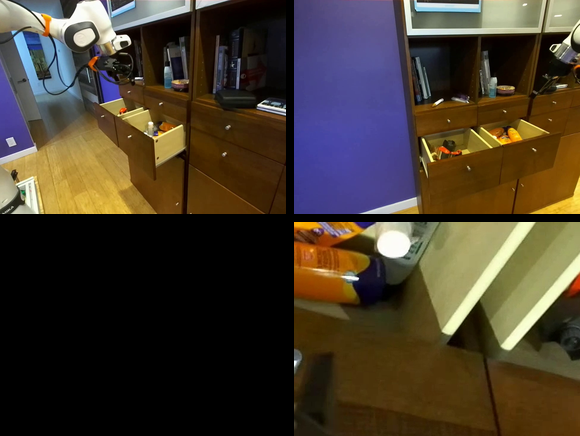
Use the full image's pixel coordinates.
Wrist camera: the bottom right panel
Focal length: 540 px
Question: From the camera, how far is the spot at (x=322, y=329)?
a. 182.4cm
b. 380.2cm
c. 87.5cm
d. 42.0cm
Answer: d. 42.0cm

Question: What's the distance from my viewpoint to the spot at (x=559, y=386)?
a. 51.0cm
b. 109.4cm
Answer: a. 51.0cm

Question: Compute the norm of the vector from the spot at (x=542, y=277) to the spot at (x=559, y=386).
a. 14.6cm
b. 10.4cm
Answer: b. 10.4cm

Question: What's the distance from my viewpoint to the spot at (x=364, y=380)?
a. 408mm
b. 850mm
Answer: a. 408mm

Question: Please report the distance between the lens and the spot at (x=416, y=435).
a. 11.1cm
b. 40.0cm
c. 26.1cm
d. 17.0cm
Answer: b. 40.0cm

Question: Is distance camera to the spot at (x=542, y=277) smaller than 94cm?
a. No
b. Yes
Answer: b. Yes

